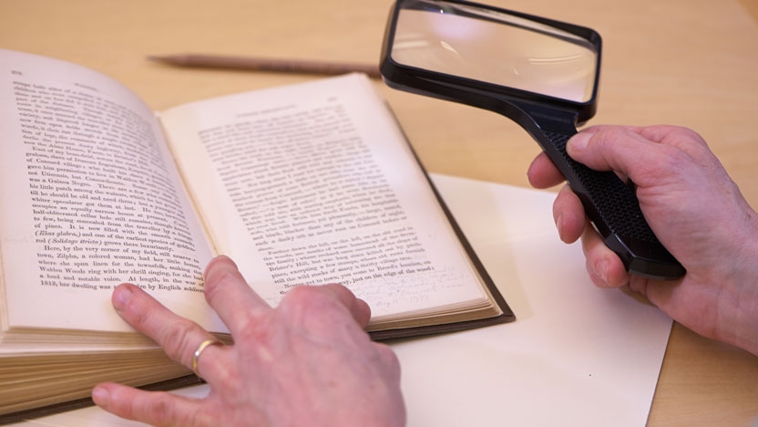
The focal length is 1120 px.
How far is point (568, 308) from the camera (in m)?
0.551
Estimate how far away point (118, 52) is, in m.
0.695
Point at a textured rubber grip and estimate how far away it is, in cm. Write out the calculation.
Position in the image: (616, 213)
Endpoints: (547, 131), (669, 277)
Apparent span = sqrt((669 - 547)^2 + (277 - 131)^2) = 190 px
Real span ≈ 9.0 cm
Distance from the camera = focal length * real span / apparent span = 1120 * 9.0 / 190 = 53.1 cm
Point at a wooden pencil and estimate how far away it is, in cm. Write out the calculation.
Position in the image: (266, 65)
Endpoints: (148, 57), (377, 70)
Apparent span = sqrt((377 - 148)^2 + (70 - 57)^2) = 229 px
Real span ≈ 14.2 cm
Distance from the camera = focal length * real span / apparent span = 1120 * 14.2 / 229 = 69.4 cm
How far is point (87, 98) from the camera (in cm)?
57.7
